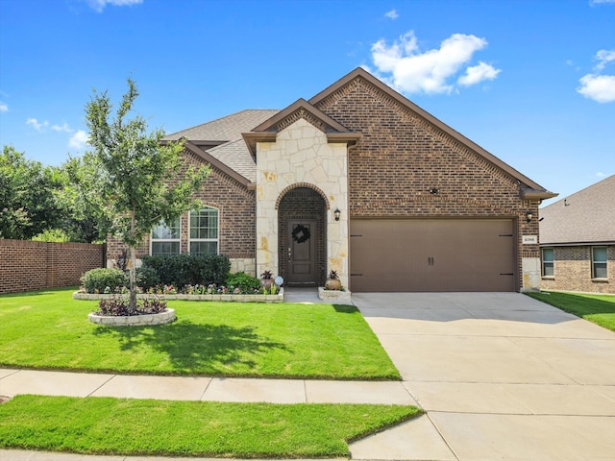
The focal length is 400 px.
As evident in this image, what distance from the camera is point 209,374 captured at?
5891 millimetres

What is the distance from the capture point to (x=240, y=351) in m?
6.70

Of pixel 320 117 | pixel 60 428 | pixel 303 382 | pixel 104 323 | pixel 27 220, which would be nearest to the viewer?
pixel 60 428

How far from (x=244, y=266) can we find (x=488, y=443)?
10.1m

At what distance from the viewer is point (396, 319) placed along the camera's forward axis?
31.6ft

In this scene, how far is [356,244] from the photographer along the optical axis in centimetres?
1359

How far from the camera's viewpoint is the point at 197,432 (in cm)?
409

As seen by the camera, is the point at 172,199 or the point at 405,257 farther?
the point at 405,257

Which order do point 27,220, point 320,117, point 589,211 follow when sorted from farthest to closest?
point 589,211, point 27,220, point 320,117

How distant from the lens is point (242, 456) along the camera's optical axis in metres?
3.79

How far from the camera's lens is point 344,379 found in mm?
5832

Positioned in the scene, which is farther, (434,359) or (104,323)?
(104,323)

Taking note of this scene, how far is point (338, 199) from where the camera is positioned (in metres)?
12.7

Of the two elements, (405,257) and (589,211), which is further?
(589,211)

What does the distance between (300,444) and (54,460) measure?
7.55 feet

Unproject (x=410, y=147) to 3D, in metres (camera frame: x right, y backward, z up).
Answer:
(3.57, -13.75, 2.87)

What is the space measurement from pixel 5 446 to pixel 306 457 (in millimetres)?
2951

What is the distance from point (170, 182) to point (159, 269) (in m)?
3.14

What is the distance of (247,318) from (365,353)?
10.2 ft

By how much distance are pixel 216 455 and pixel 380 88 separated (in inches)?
501

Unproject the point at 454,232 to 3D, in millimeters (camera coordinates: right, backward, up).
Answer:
(5074, -13773, -83)

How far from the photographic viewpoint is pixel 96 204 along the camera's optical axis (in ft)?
27.8

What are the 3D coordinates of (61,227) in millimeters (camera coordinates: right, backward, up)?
(-12102, -19609, 166)
